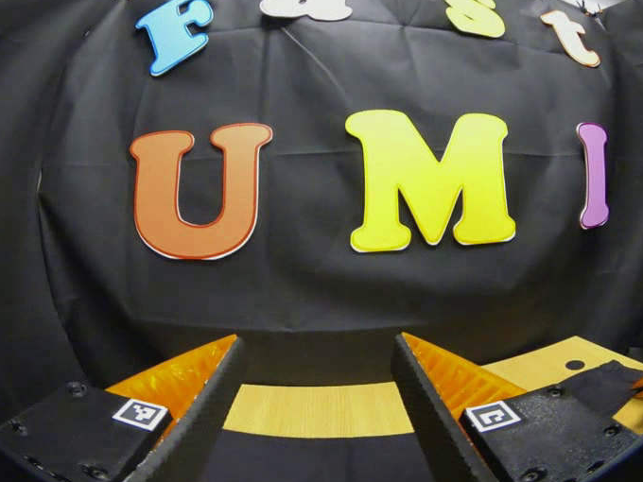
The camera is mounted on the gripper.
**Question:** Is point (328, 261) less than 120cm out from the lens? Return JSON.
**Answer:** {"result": true}

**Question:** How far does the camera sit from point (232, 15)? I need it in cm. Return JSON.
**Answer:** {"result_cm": 52.6}

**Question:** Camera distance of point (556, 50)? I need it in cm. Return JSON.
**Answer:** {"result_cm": 46.4}

